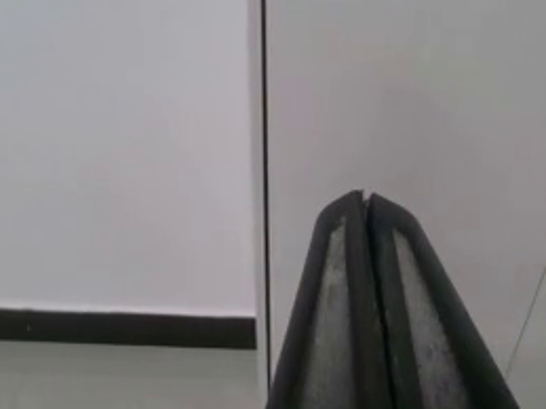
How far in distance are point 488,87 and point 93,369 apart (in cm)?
76.2

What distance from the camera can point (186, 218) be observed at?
0.887 metres

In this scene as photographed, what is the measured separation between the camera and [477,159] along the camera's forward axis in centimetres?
48.4

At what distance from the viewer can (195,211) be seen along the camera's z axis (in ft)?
2.891

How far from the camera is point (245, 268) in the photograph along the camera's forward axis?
0.933m

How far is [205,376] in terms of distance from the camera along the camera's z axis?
999 millimetres

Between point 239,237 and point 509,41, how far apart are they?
52.7 centimetres

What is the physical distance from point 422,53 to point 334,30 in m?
0.058

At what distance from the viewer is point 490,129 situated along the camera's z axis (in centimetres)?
46.8

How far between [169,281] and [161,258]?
4.4 centimetres

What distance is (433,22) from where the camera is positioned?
419 mm

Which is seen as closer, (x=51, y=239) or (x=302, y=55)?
(x=302, y=55)

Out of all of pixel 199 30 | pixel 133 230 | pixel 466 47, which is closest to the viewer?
pixel 466 47

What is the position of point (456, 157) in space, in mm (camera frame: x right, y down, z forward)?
(129, -33, 482)

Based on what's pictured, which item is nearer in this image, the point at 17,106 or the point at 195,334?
the point at 17,106

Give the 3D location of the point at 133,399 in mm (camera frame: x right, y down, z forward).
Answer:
(-196, 276, 976)

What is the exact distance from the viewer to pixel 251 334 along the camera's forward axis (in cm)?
100.7

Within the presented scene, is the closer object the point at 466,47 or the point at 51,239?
the point at 466,47

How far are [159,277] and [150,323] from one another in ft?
0.296

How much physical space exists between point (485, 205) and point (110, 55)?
435 mm

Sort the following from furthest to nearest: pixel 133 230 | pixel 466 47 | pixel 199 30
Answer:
pixel 133 230 → pixel 199 30 → pixel 466 47

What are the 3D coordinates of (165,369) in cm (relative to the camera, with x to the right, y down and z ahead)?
(-15.6, 24.2, 101.0)

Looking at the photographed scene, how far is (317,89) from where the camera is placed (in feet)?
1.475
